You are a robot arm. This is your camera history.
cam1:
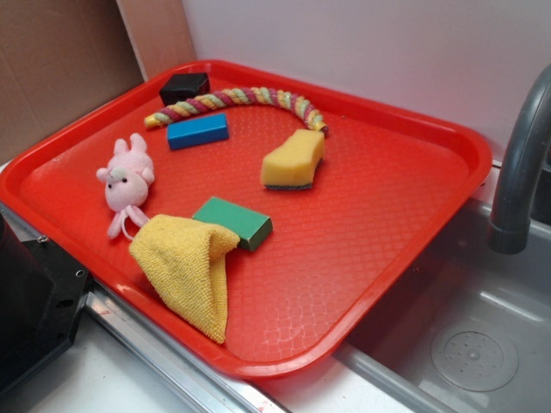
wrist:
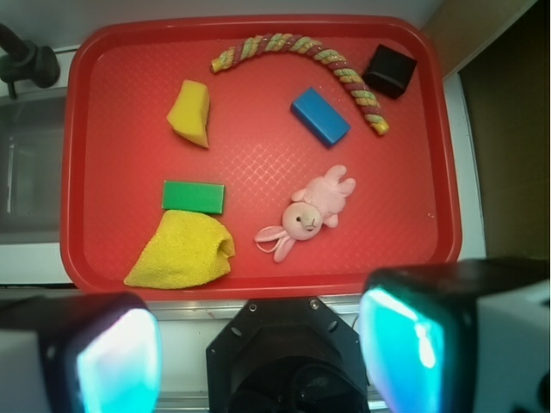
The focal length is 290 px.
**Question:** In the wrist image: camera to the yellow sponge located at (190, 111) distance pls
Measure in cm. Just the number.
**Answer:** 28.1

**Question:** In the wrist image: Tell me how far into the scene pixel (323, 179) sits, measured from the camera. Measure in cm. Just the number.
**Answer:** 29.1

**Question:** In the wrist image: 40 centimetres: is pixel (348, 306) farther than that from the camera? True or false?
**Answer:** false

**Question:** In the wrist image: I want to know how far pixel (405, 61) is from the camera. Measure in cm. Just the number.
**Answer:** 30.0

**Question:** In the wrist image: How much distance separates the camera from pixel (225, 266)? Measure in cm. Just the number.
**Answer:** 27.2

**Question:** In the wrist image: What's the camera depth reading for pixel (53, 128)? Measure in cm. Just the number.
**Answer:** 31.3

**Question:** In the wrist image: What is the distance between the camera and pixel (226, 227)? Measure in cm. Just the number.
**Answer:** 29.2

